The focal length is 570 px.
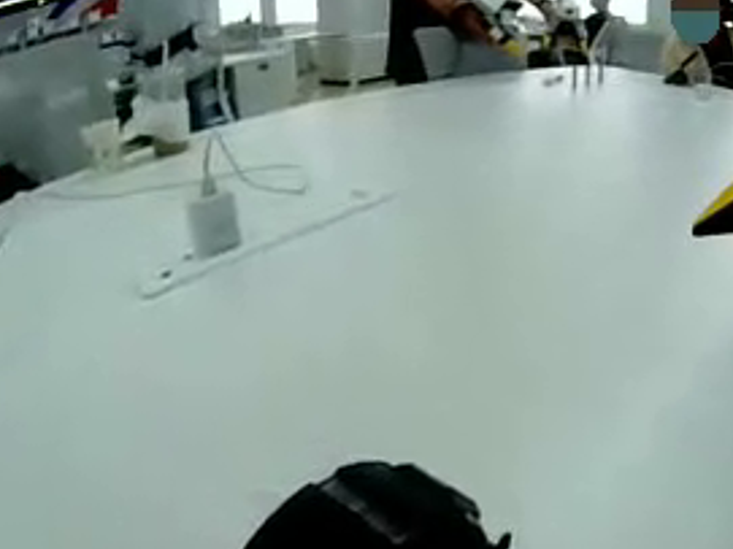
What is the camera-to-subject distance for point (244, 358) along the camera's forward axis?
1.218 ft

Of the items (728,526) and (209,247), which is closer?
(728,526)

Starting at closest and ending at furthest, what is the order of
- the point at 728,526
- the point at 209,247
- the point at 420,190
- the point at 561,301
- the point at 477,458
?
1. the point at 728,526
2. the point at 477,458
3. the point at 561,301
4. the point at 209,247
5. the point at 420,190

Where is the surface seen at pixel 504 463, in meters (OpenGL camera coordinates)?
(0.066, -0.093, -0.263)

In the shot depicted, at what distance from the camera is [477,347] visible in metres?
0.36

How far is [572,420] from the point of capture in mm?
285

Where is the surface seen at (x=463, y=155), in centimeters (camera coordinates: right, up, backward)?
(13.1, 16.8, -77.8)

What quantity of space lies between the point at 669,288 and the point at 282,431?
0.31 m

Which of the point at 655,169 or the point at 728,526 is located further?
the point at 655,169

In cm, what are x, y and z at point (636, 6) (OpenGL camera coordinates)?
(254.1, 277.6, -480.4)

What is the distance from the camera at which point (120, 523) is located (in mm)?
250

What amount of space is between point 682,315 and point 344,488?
323 mm

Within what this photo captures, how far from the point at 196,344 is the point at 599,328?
281 mm

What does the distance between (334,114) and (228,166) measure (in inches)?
14.20

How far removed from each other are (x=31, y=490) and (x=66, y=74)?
3.377ft

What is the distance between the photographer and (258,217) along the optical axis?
60.5 cm

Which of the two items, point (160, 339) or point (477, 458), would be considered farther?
point (160, 339)

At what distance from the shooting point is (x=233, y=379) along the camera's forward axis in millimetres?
350

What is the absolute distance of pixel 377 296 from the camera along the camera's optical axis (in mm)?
429

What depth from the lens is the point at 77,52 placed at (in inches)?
41.02

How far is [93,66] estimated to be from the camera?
3.504ft

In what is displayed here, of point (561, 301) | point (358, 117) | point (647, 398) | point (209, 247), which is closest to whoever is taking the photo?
point (647, 398)

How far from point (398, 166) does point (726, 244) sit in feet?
1.37
